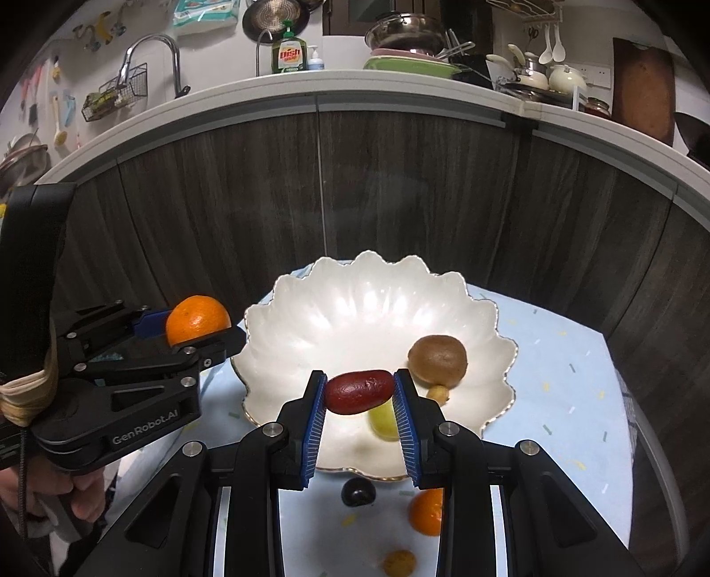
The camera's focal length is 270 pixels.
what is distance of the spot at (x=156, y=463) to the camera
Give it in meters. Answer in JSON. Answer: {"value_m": 0.194}
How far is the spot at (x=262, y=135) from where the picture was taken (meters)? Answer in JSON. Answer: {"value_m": 0.378}
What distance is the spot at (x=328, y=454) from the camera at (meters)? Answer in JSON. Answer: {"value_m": 0.213}
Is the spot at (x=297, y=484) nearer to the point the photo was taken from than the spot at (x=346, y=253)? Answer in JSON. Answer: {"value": true}
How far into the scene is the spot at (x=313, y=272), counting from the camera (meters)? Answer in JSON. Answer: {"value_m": 0.349}
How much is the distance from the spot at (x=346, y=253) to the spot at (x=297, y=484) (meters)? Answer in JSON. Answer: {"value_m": 0.533}
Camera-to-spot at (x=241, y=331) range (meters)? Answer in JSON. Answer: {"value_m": 0.163}
